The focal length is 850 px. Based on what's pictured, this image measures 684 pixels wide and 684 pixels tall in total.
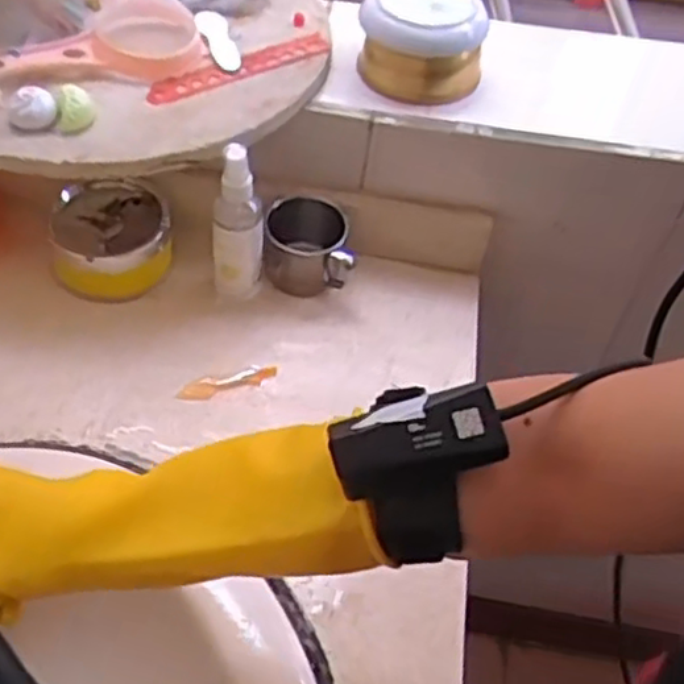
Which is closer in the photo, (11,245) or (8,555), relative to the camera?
(8,555)

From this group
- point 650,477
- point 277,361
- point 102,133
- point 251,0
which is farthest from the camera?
point 251,0

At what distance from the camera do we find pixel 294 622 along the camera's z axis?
533mm

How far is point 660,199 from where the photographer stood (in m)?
0.684

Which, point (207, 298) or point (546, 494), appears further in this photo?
point (207, 298)

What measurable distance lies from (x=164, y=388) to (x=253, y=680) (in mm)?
222

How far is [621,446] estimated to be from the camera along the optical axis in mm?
361

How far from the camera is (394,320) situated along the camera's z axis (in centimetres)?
71.0

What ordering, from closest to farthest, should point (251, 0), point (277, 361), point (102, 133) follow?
point (102, 133) < point (277, 361) < point (251, 0)

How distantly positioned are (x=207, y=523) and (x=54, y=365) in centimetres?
32.4

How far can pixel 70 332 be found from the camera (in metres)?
0.674

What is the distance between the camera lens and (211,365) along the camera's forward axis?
2.170 ft

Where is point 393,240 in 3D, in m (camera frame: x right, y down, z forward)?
(0.043, -0.088, 0.743)

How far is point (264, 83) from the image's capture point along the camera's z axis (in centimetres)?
66.3

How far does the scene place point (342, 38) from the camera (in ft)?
2.350

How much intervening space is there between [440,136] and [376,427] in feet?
1.292

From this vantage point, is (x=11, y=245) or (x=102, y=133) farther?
(x=11, y=245)

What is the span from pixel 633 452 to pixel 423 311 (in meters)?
0.369

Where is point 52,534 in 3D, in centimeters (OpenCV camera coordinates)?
(-13.4, 8.9, 38.4)

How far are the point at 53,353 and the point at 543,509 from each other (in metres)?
0.425

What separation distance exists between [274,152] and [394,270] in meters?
0.145

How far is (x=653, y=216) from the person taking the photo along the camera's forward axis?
691mm

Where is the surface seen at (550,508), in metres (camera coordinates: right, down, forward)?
(0.088, 0.070, 0.373)
